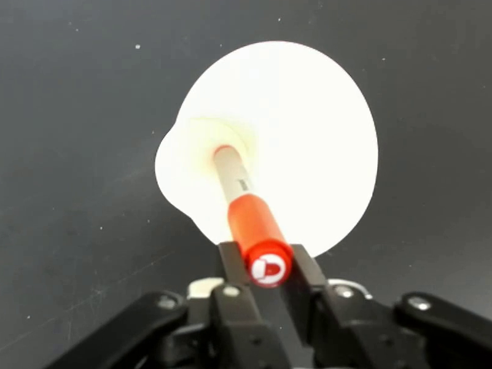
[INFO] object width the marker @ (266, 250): 0.016m
